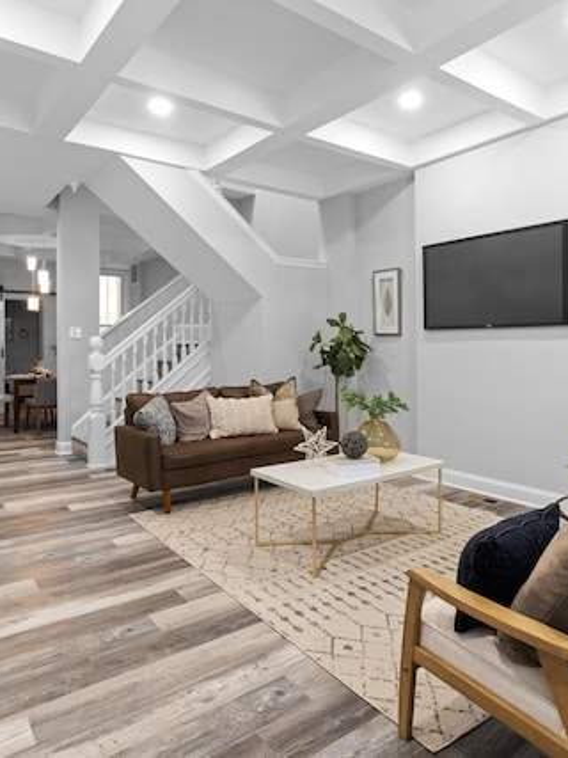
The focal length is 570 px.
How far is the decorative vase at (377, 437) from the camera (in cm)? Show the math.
Edges: (372, 417), (389, 461)
Physical span ≈ 28.1 cm
Span in pixels = √((389 − 372)² + (461 − 417)²) = 47 px
Depth = focal length × physical span ÷ span in pixels = 570 × 28.1 ÷ 47 = 340.8 cm
